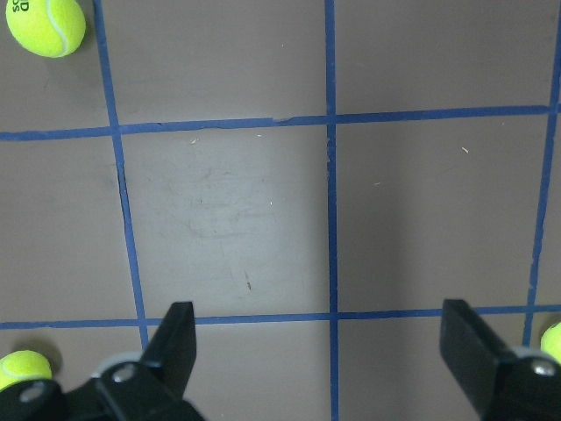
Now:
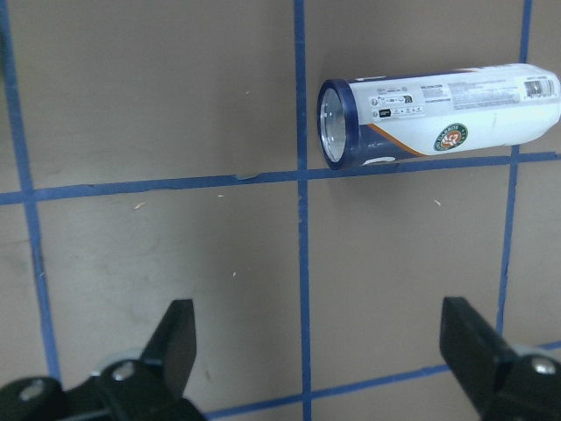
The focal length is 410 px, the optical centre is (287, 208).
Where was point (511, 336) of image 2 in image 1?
[547, 291]
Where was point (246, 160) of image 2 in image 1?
[282, 105]
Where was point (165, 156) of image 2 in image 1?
[215, 100]
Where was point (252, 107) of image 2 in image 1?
[288, 58]
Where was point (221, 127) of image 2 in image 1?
[260, 76]
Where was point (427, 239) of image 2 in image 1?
[453, 185]
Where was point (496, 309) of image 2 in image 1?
[530, 261]
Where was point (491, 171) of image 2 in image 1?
[526, 120]
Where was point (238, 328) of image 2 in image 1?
[273, 249]
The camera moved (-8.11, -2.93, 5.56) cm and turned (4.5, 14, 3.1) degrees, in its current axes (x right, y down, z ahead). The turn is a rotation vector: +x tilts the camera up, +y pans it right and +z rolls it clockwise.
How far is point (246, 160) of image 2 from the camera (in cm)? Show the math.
Match in image 1: (282, 105)
Lens distortion: small
Corrected for the turn = (282, 105) rotated by (-4.5, -14, -3.1) degrees = (176, 139)
Shift in x = 176 - 246 = -70 px
Pixels from centre = 176 - 287 = -111 px
Depth = (focal length · move right - pixels from centre · move ahead) / shift = (410 · (-8.11) - (-111) · 5.56) / (-70) = (-3325.1 - (-617.16)) / (-70) = -2707.94 / (-70) = 38.7 cm
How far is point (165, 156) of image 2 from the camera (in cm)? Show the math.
Match in image 1: (215, 100)
Lens distortion: small
Corrected for the turn = (215, 100) rotated by (-4.5, -14, -3.1) degrees = (102, 134)
Shift in x = 102 - 165 = -63 px
Pixels from centre = 102 - 287 = -185 px
Depth = (focal length · move right - pixels from centre · move ahead) / shift = (410 · (-8.11) - (-185) · 5.56) / (-63) = (-3325.1 - (-1028.6)) / (-63) = -2296.5 / (-63) = 36.5 cm
